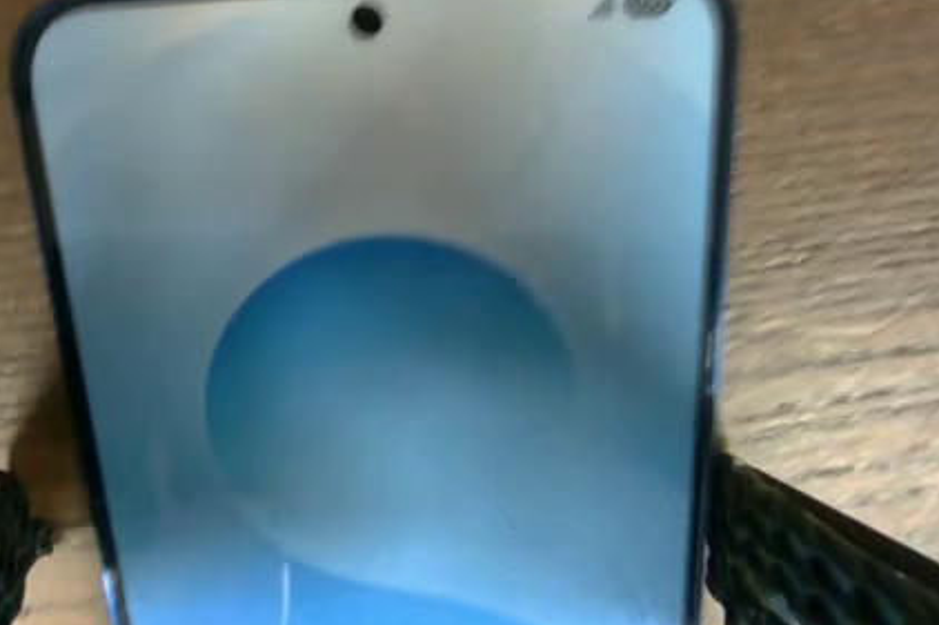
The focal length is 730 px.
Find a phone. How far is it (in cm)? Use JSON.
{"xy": [381, 170], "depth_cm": 7.9}
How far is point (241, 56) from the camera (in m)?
0.077
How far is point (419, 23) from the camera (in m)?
0.075
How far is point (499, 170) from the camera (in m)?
0.079
